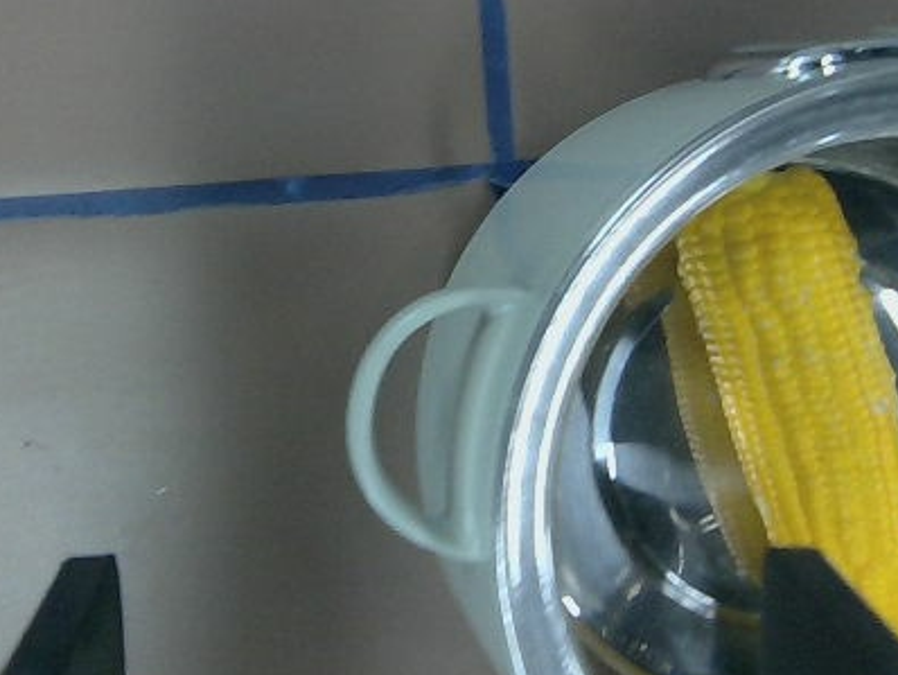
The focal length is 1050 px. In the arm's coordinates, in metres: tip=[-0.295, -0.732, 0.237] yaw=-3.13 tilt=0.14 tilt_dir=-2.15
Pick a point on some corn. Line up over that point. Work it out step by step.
Corn: pixel (784, 382)
Spot straight below the gripper: (341, 350)
Error right in the image ≈ 0.136 m
Error up in the image ≈ -0.003 m
Image right, in the arm's axes = (cos(yaw), sin(yaw)) = (cos(-3.13), sin(-3.13)) = (-1.000, -0.012)
Image up, in the arm's axes = (-sin(yaw), cos(yaw)) = (0.012, -1.000)
Move = error right × image right + error up × image up = 0.136 × (-1.000, -0.012) + (-0.003) × (0.012, -1.000) = (-0.136, 0.001) m
Goal = tip + move = (-0.295, -0.732) + (-0.136, 0.001) = (-0.431, -0.731) m
Distance to move = √((-0.136)² + 0.001²) = 0.136 m
Lined up to begin with (within 0.02 m)? 0.136 ≥ 0.02, so no
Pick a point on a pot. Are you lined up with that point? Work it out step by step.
Pot: pixel (664, 653)
Spot straight below the gripper: (341, 350)
Error right in the image ≈ 0.105 m
Error up in the image ≈ -0.097 m
Image right, in the arm's axes = (cos(yaw), sin(yaw)) = (cos(-3.13), sin(-3.13)) = (-1.000, -0.012)
Image up, in the arm's axes = (-sin(yaw), cos(yaw)) = (0.012, -1.000)
Move = error right × image right + error up × image up = 0.105 × (-1.000, -0.012) + (-0.097) × (0.012, -1.000) = (-0.106, 0.096) m
Goal = tip + move = (-0.295, -0.732) + (-0.106, 0.096) = (-0.401, -0.636) m
Distance to move = √((-0.106)² + 0.096²) = 0.143 m
Lined up (within 0.02 m)? 0.143 ≥ 0.02, so no
